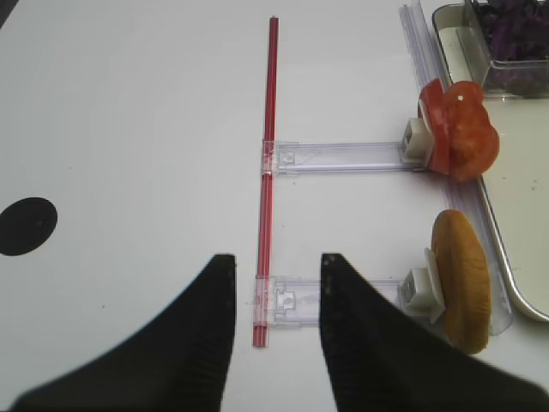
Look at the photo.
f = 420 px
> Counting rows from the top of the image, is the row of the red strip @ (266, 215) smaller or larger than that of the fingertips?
smaller
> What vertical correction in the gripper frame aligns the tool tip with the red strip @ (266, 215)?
down 9.2 centimetres
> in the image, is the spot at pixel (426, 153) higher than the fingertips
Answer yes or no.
yes
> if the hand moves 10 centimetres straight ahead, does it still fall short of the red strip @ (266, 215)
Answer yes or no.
yes
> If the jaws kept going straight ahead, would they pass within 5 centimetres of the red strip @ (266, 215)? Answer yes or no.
no
